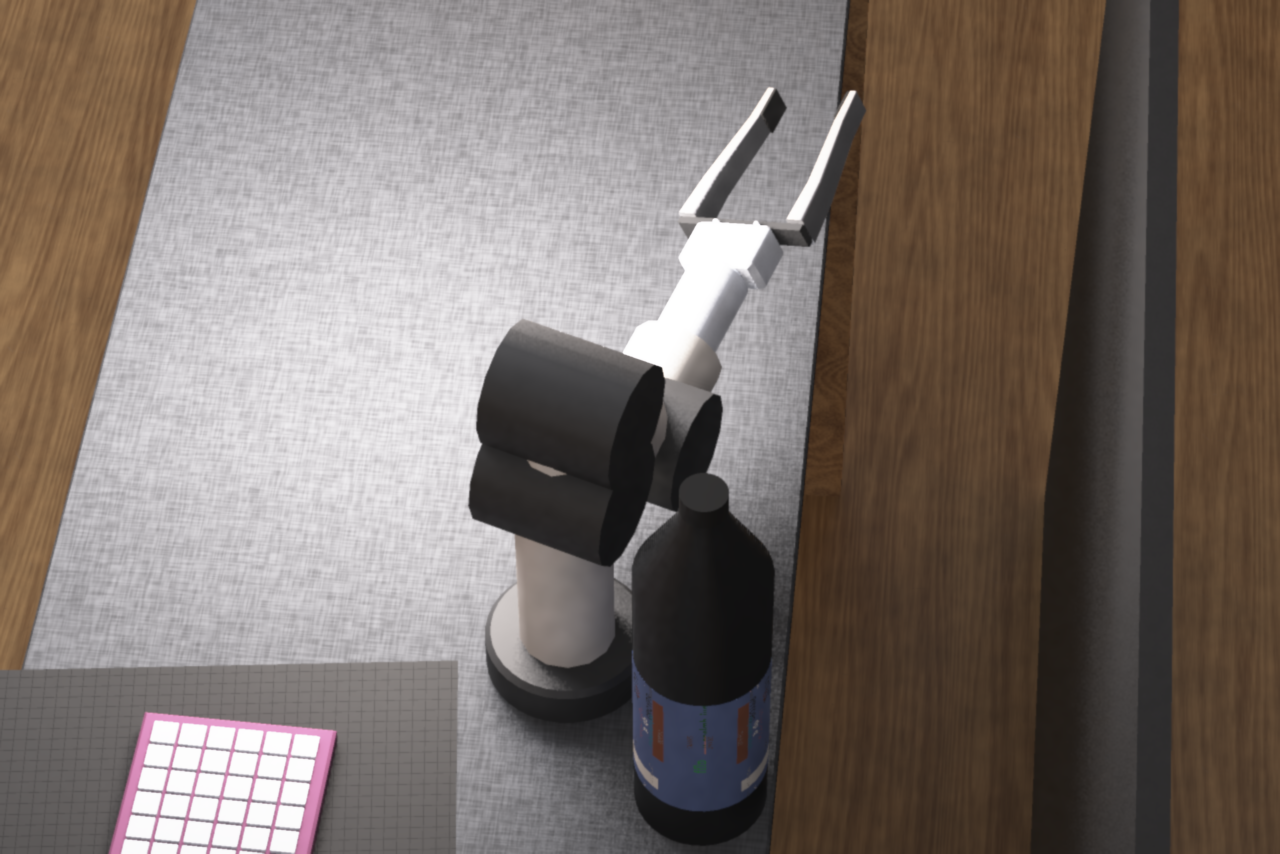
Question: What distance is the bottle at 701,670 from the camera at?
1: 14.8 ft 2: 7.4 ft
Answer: 2

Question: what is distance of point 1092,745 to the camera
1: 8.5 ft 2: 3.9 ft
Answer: 1

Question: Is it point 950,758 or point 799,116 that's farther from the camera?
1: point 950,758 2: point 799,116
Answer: 1

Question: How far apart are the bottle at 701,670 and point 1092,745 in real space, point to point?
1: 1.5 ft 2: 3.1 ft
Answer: 1

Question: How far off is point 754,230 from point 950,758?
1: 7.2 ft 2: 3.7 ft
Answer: 2

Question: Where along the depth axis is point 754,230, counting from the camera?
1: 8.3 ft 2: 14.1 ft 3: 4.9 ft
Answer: 1

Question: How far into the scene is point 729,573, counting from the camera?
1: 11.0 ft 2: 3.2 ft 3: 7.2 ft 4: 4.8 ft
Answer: 3

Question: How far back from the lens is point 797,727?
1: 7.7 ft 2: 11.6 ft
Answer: 2

